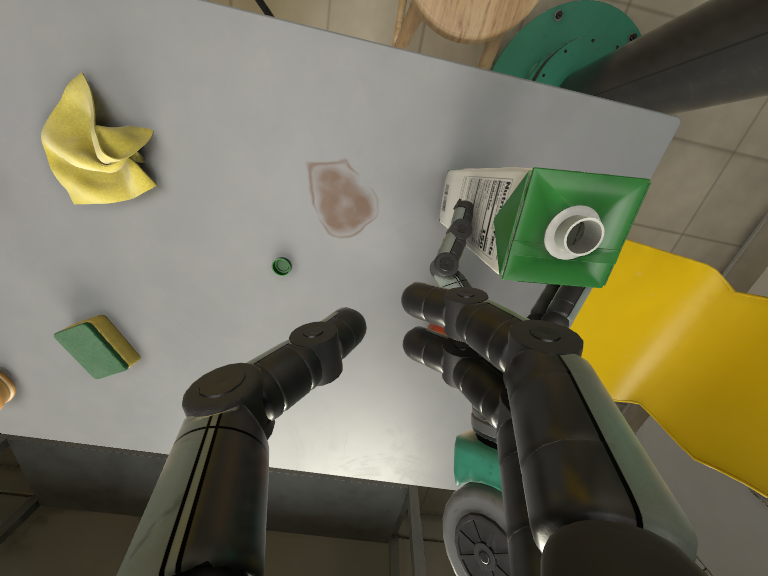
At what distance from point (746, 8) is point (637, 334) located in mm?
697

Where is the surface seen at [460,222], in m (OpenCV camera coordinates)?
(0.064, -0.055, 0.228)

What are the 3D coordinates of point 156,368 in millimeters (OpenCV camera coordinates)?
(-401, 142, 479)

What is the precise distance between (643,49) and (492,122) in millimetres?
513

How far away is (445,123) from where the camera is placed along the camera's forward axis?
1.085 ft

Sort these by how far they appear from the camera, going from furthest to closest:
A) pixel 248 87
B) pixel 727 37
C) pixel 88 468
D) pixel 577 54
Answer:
pixel 88 468, pixel 577 54, pixel 727 37, pixel 248 87

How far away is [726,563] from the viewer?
97.9 centimetres

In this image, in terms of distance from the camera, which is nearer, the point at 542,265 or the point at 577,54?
the point at 542,265

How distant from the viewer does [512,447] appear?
71 mm

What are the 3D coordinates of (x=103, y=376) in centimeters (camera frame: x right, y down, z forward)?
(-46.0, 14.5, 44.5)

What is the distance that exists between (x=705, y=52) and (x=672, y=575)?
74.7cm

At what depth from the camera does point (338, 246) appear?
0.391 m

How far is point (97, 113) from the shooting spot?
1.074ft

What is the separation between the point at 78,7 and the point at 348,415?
25.43 inches

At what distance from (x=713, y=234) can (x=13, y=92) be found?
1958 mm

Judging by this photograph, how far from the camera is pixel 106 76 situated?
313mm

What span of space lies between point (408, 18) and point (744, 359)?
1.099 metres

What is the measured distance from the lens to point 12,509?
1.514m

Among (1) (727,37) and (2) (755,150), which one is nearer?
(1) (727,37)

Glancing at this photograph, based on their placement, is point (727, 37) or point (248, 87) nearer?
point (248, 87)

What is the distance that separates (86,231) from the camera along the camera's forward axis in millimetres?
383

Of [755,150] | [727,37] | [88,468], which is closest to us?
[727,37]

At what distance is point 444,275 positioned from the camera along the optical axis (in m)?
0.220
